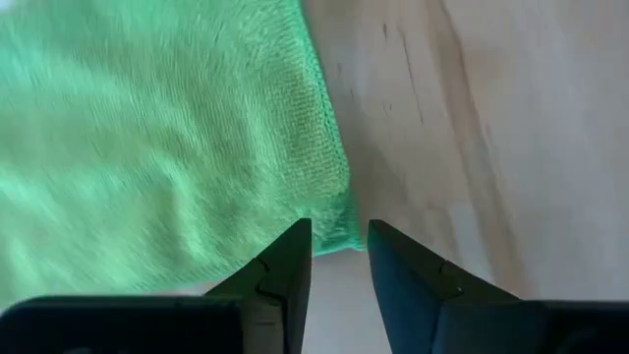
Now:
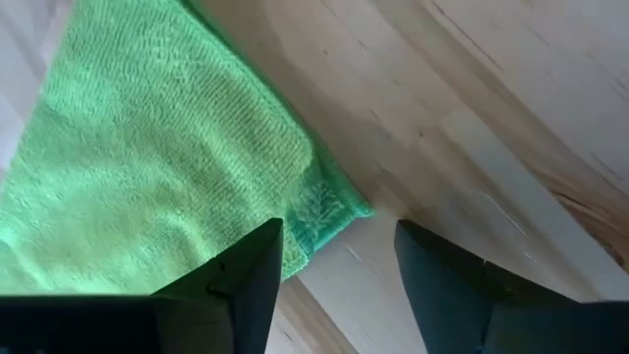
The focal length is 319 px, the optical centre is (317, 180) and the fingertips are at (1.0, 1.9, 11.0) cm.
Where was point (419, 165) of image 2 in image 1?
[417, 228]
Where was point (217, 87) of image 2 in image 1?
[285, 81]
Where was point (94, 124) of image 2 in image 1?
[129, 37]
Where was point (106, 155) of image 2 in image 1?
[125, 73]
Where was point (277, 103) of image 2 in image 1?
[335, 126]
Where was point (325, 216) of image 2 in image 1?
[325, 235]
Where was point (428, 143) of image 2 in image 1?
[431, 215]
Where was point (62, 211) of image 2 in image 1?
[25, 94]
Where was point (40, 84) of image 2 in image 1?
out of view
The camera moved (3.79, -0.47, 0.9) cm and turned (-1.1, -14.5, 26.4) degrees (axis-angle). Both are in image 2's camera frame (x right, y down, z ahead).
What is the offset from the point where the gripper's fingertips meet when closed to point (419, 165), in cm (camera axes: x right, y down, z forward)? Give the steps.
Same point in image 1: (417, 228)
Lens distortion: small
Corrected for the turn = (417, 228) rotated by (1.1, 14.5, -26.4) degrees = (524, 152)
Shift in x = 524 - 419 = 105 px
Pixels from centre = 524 - 317 = 207 px
Depth = (focal length * move right - pixels from centre * move ahead) / shift = (319 * 3.79 - 207 * 0.9) / 105 = (1209.01 - 186.3) / 105 = 1022.71 / 105 = 9.7 cm
Right of the camera = (x - centre x) * depth / focal length = (419 - 317) * 9.7 / 319 = 3.1 cm
Down from the camera = (y - centre y) * depth / focal length = (165 - 180) * 9.7 / 319 = -0.5 cm
Offset = (right, down, depth) - fingertips = (3.1, -0.5, 9.7) - (1.0, 1.9, 11.0) = (2.1, -2.4, -1.3) cm
Between the fingers? no
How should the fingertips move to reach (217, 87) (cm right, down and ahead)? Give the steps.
Same point in image 1: (285, 81)
Lens distortion: small
Corrected for the turn = (285, 81) rotated by (1.1, 14.5, -26.4) degrees = (321, 82)
Shift in x = 321 - 217 = 104 px
Pixels from centre = 321 - 317 = 4 px
Depth = (focal length * move right - pixels from centre * move ahead) / shift = (319 * 3.79 - 4 * 0.9) / 104 = (1209.01 - 3.6) / 104 = 1205.41 / 104 = 11.6 cm
Right of the camera = (x - centre x) * depth / focal length = (217 - 317) * 11.6 / 319 = -3.6 cm
Down from the camera = (y - centre y) * depth / focal length = (87 - 180) * 11.6 / 319 = -3.4 cm
Offset = (right, down, depth) - fingertips = (-3.6, -3.4, 11.6) - (1.0, 1.9, 11.0) = (-4.6, -5.3, 0.6) cm
Between the fingers? no
